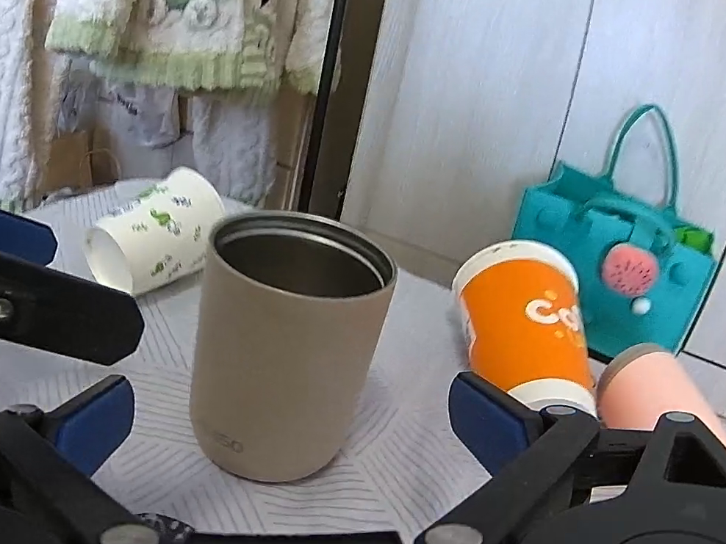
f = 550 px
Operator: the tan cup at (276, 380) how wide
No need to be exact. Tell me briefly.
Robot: The tan cup at (276, 380) is roughly 7 centimeters across.
